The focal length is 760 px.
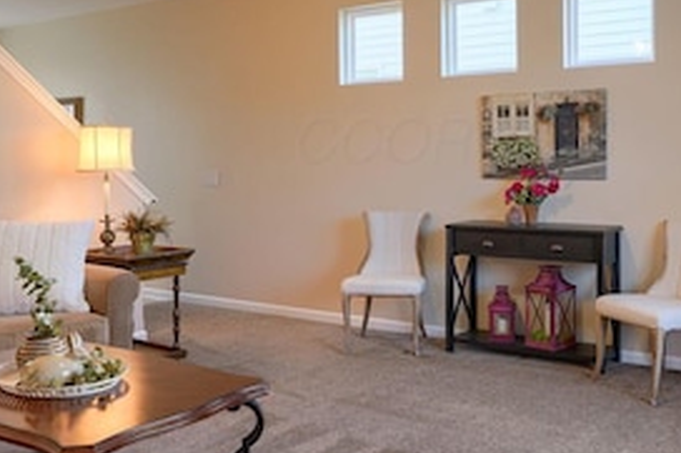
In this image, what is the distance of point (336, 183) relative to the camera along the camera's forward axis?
5.81m

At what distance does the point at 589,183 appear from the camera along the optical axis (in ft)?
14.9

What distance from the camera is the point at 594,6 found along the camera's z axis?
4.44 metres

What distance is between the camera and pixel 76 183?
17.1ft

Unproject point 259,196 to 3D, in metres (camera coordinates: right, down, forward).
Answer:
(-0.62, -0.27, 6.31)

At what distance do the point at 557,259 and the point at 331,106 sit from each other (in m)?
2.25

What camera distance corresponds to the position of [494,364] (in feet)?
15.0

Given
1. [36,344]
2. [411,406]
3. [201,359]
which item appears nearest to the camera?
[36,344]

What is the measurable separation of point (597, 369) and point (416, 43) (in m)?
2.53

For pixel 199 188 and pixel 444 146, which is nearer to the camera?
pixel 444 146

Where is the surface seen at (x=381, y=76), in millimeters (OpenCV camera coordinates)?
(318, -1120, 5546)

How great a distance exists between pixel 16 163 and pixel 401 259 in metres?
2.44

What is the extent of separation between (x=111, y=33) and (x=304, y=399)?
4.60m

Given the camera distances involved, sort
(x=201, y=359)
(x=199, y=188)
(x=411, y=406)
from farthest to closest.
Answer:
(x=199, y=188), (x=201, y=359), (x=411, y=406)

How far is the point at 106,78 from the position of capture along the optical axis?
24.3 feet

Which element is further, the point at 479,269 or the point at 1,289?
the point at 479,269

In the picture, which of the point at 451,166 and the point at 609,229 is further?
the point at 451,166

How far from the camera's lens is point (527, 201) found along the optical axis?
4.60m

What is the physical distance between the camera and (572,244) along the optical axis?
4.29 meters

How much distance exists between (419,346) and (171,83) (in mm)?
3399

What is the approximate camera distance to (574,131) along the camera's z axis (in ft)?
14.9

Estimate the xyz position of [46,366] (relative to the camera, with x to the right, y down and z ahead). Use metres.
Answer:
(-0.92, 0.43, 2.68)

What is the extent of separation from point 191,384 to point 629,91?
3.01 metres
